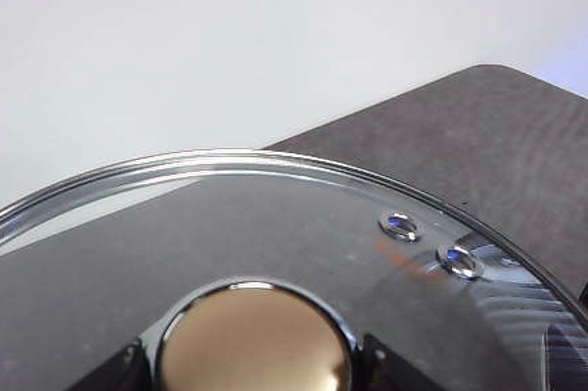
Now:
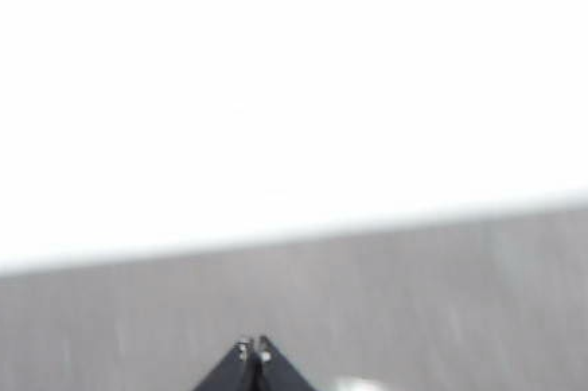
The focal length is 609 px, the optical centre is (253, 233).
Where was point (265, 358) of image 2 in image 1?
on the gripper
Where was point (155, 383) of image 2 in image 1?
out of view
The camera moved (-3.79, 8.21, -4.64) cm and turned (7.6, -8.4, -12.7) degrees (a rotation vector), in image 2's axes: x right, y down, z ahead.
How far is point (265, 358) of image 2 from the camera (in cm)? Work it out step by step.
Match in image 1: it moves with the camera, so can't triangulate
Estimated depth ≈ 11.8 cm
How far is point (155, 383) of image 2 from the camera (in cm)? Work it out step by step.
Match in image 1: out of view, so can't triangulate
Estimated depth ≈ 64.0 cm
